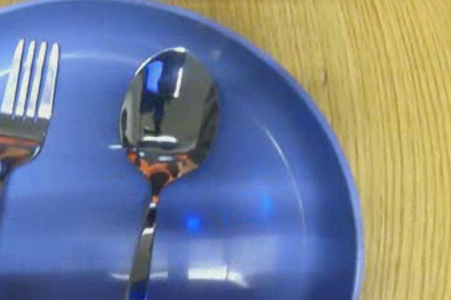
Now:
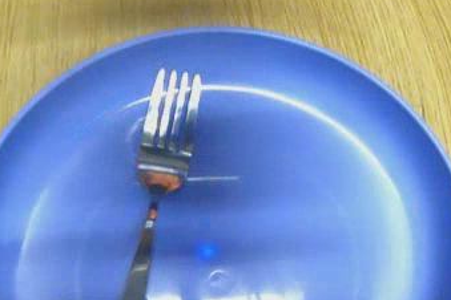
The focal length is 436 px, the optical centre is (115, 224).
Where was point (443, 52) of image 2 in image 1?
[360, 12]
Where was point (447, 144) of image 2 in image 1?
[354, 111]
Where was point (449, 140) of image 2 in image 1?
[356, 107]
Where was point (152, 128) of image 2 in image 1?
[10, 100]
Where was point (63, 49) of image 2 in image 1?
out of view
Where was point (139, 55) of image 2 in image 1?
out of view
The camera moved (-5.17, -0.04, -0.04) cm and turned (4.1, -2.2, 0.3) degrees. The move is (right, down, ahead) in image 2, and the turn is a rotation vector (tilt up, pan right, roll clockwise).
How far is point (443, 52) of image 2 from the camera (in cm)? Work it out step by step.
In image 1: (360, 12)
Lens distortion: too large to triangulate
Estimated depth ≈ 16.4 cm
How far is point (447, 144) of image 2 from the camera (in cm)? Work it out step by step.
In image 1: (354, 111)
Lens distortion: too large to triangulate
Estimated depth ≈ 16.3 cm
